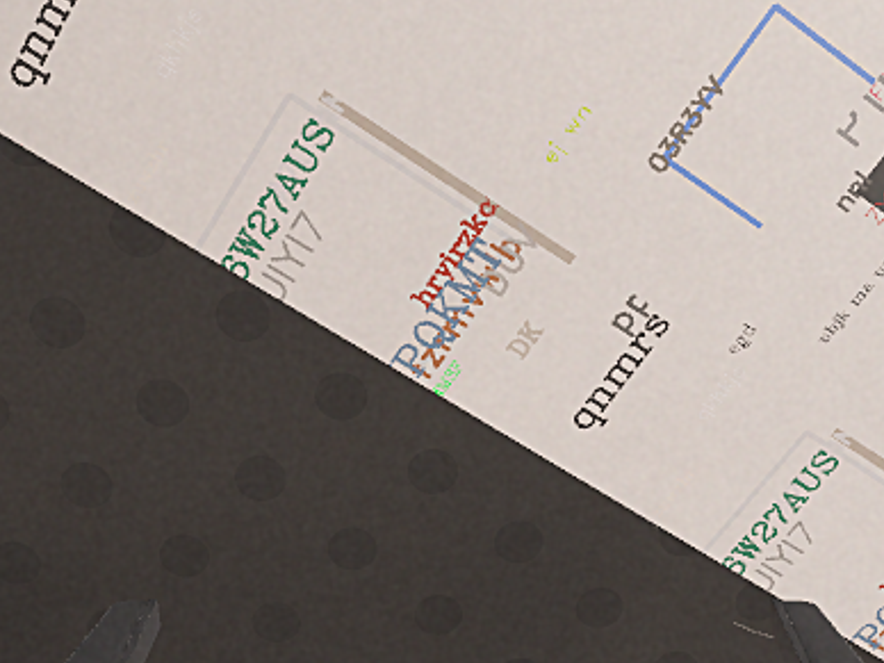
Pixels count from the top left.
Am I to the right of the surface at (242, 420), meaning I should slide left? Yes
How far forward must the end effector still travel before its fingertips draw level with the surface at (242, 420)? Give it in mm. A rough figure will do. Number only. 36
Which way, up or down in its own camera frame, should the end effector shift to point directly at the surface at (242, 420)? up
